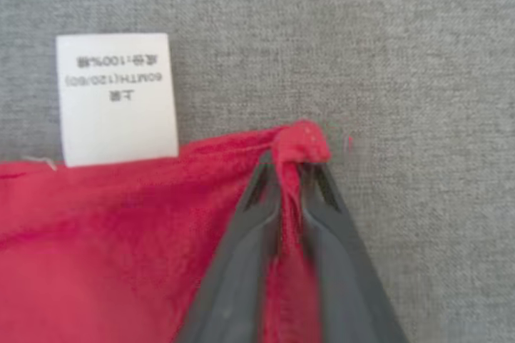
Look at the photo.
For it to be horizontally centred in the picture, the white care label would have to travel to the right.
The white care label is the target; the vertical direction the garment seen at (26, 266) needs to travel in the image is up.
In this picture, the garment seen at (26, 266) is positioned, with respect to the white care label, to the left.
